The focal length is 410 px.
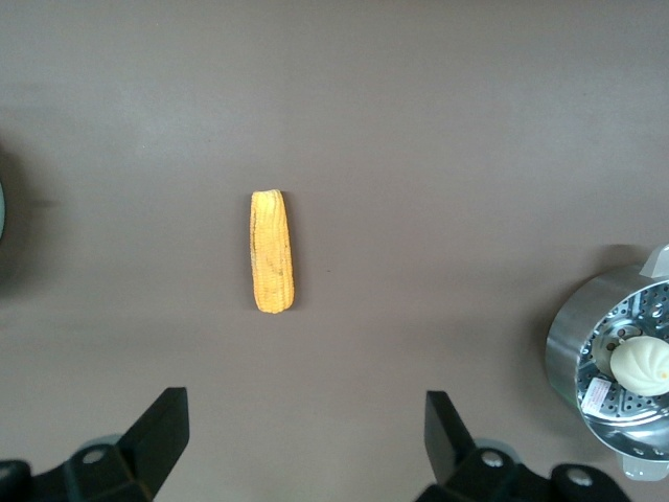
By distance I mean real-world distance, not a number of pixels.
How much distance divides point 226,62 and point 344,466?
0.582 metres

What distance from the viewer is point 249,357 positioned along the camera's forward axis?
567 millimetres

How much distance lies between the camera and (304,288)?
549mm

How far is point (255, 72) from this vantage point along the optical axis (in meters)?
0.501

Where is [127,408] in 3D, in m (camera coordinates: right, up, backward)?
(-0.306, -0.227, -0.583)

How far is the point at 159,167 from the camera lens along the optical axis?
52.2 centimetres

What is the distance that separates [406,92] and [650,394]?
1.659 feet

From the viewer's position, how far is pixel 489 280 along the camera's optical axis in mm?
544

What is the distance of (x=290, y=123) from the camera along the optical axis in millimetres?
511

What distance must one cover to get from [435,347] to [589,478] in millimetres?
481

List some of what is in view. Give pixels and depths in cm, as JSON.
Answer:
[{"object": "smaller steel steamer pot", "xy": [575, 356], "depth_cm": 48.9}, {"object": "pale bun", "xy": [640, 364], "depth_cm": 52.1}]

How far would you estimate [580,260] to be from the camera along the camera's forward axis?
1.764 feet

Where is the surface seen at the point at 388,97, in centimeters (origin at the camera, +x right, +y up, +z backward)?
(6.4, 19.4, -50.4)

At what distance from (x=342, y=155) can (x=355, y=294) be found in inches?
7.27

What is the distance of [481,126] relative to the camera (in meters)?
0.509

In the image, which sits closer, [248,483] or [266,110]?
[266,110]

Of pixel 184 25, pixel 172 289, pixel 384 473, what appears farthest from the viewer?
pixel 384 473

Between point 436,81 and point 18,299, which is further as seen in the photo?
point 18,299
